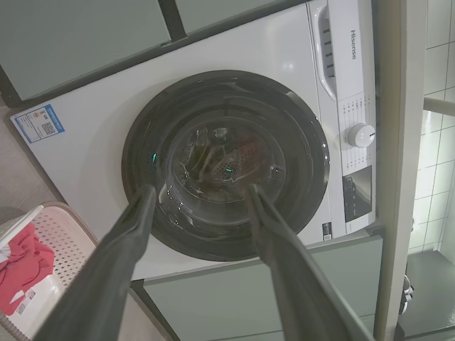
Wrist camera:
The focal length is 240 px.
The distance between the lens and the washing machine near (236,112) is 51.2 cm.
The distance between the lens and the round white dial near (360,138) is 52.4 cm.
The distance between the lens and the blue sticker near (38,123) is 55.3 cm.
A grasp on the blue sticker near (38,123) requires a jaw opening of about 6.8 cm.
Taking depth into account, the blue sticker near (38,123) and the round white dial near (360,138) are 75.3 cm apart.
